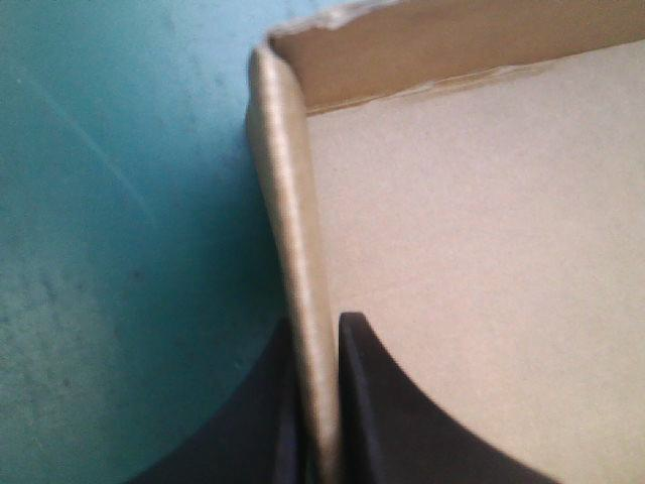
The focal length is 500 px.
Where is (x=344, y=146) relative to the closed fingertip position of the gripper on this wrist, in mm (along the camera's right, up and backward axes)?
(7, 55, -49)

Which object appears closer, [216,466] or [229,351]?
[216,466]

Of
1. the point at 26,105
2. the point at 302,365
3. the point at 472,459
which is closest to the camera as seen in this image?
the point at 472,459

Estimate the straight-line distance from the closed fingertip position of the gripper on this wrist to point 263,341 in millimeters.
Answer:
64

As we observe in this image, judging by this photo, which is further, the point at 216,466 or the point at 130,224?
the point at 130,224

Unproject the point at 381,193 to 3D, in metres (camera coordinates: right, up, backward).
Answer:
(0.022, 0.008, -0.172)

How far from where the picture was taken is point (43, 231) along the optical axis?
0.551 ft

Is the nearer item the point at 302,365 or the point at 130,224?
the point at 302,365

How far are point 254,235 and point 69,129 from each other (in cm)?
7.0

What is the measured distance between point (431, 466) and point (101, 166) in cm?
14.5

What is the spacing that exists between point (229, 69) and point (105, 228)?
0.224 ft

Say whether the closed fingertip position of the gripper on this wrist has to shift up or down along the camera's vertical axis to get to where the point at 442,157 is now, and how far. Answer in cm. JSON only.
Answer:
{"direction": "up", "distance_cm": 5.2}

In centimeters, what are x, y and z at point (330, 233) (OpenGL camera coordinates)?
(0.4, -0.6, -16.9)

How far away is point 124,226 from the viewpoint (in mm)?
170

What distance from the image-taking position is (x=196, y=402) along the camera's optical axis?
0.180 metres

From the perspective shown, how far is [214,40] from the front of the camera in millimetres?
169

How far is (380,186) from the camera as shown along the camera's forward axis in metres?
0.172

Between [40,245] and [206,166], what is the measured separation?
61 millimetres

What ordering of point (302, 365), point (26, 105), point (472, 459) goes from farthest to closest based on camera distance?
point (26, 105) > point (302, 365) > point (472, 459)

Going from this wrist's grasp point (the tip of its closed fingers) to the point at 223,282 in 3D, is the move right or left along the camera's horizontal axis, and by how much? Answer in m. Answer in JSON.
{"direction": "left", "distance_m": 0.035}

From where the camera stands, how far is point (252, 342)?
0.179m

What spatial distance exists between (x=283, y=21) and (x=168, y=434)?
149 mm

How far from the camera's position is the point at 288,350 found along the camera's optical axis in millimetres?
97

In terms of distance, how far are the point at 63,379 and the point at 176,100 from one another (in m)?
0.104

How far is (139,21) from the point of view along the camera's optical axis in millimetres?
165

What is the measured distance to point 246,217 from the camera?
0.572 ft

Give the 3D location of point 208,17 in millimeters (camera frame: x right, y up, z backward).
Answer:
(-37, 67, -168)
